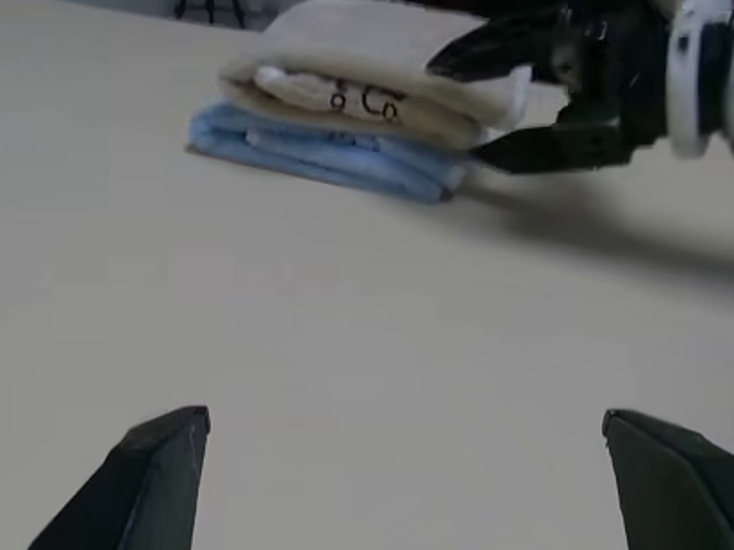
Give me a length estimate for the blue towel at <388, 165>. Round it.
20cm.
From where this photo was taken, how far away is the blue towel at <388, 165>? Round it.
49cm.
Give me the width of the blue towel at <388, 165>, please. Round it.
3cm.
